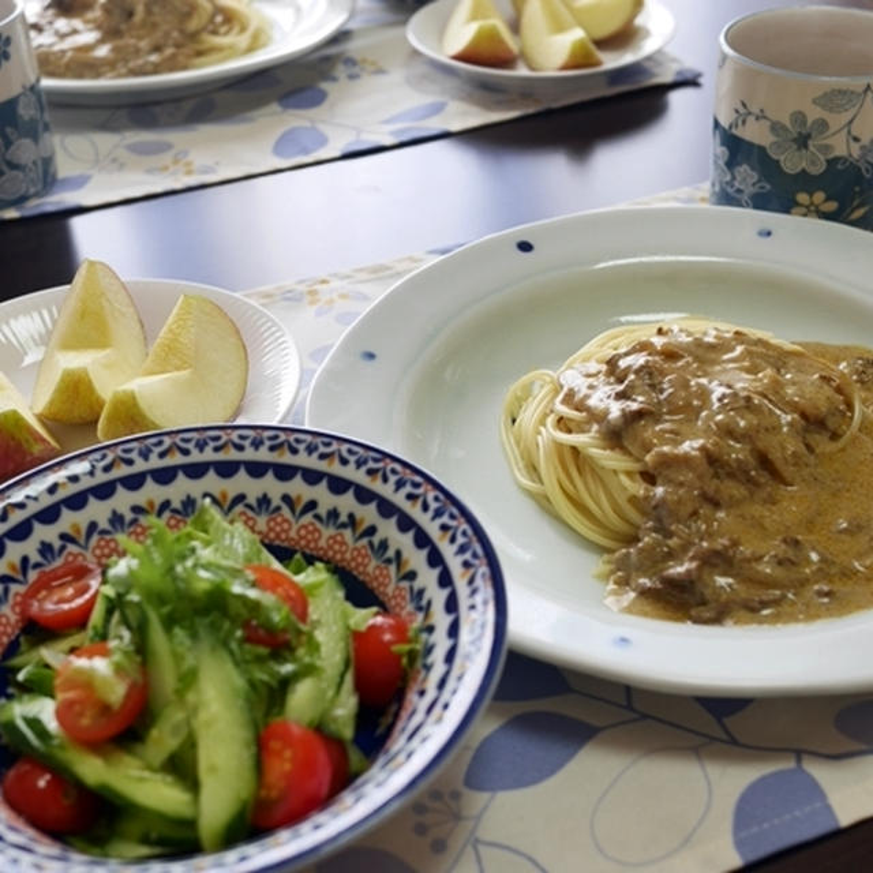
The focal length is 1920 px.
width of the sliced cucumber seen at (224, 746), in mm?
16 mm
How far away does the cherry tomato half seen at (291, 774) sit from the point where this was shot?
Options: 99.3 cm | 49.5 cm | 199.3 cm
49.5 cm
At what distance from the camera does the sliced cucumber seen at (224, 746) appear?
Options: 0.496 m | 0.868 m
0.496 m
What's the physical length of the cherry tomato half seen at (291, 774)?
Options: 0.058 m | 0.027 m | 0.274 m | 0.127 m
0.027 m
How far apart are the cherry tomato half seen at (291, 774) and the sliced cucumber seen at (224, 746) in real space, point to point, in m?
0.019 m
